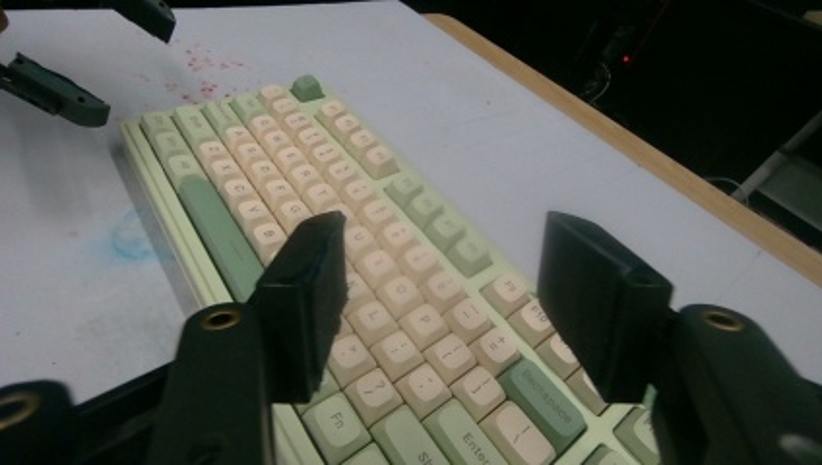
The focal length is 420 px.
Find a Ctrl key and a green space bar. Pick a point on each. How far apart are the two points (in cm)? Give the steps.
Ctrl key: pixel (340, 434), depth ≈ 15.3 cm
Green space bar: pixel (229, 248), depth ≈ 20.1 cm
Gap across the image ≈ 9.0 cm
Depth gap = 20.1 - 15.3 = 4.8 cm
Distance = √(gap across the image² + depth gap²) = √(9.0² + 4.8²) = 10.2 cm
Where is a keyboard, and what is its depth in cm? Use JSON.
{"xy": [458, 386], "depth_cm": 17.5}
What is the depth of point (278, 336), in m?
0.073
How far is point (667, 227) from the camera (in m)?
0.337
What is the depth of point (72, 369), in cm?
17.6
